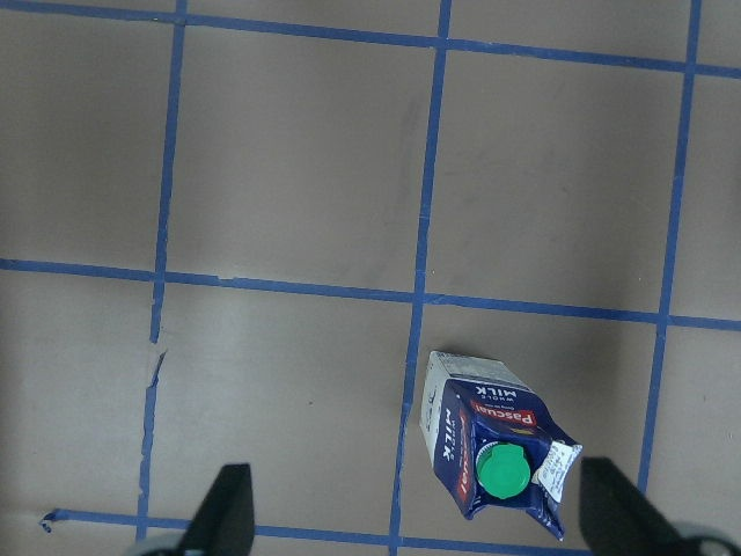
The distance separating the green cap from the fingertips is 18.7 centimeters.
